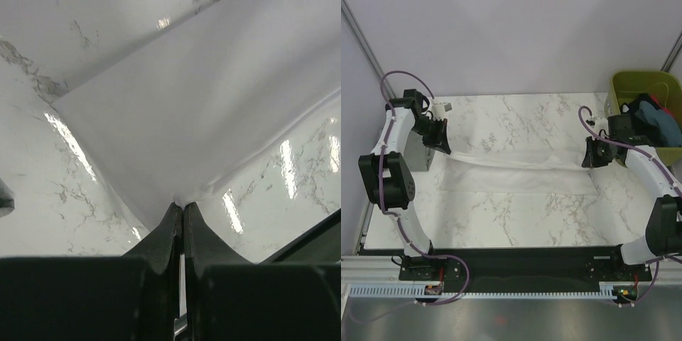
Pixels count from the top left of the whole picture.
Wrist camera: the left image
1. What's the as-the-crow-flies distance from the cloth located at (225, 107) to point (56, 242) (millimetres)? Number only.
207
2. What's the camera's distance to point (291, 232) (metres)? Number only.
0.421
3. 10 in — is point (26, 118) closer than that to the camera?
Yes.
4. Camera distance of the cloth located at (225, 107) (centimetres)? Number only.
26.7
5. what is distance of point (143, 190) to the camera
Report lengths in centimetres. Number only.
27.7
